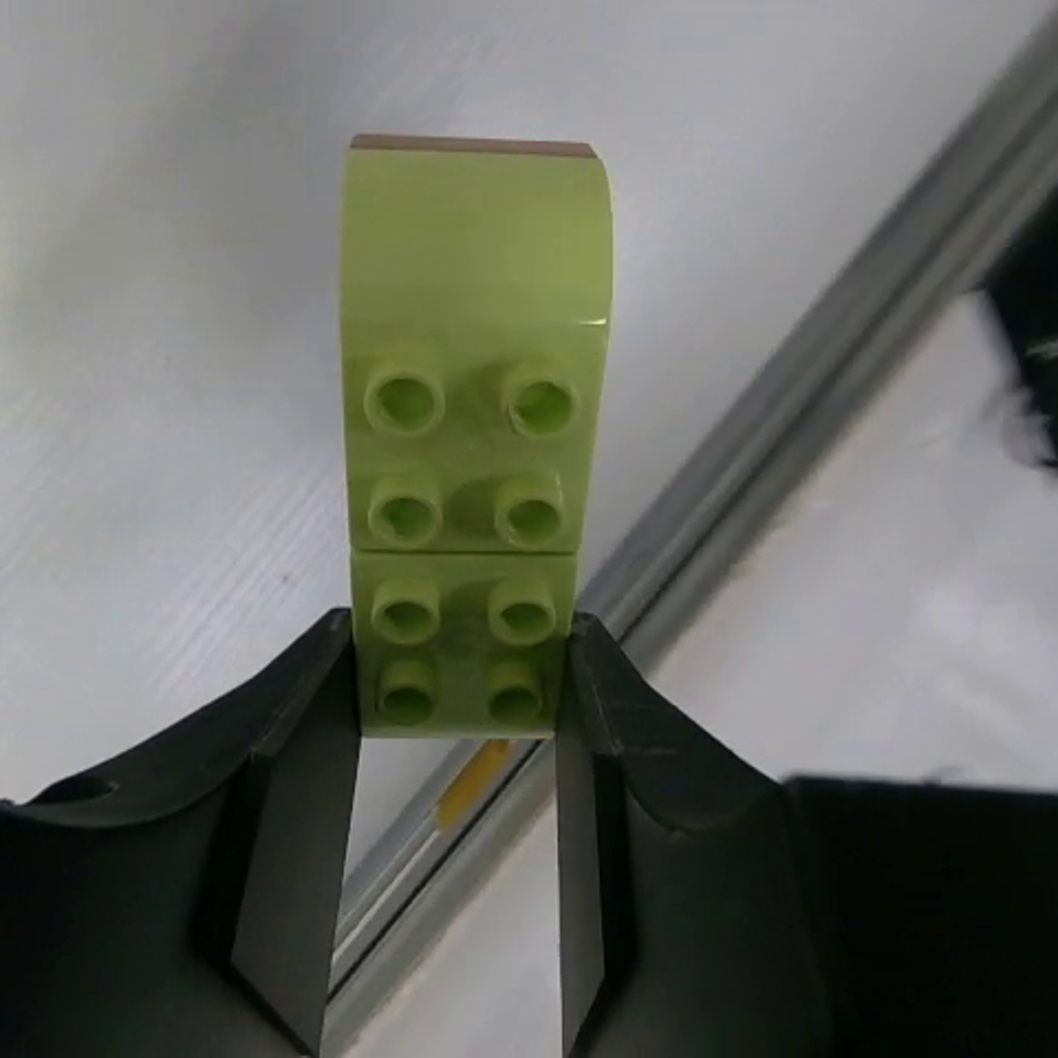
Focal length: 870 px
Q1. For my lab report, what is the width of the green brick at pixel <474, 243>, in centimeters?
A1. Around 3.1cm across.

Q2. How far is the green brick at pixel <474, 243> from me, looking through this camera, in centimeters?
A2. Roughly 10.0cm.

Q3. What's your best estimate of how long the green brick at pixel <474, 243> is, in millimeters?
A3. I'd put the green brick at pixel <474, 243> at 85mm.

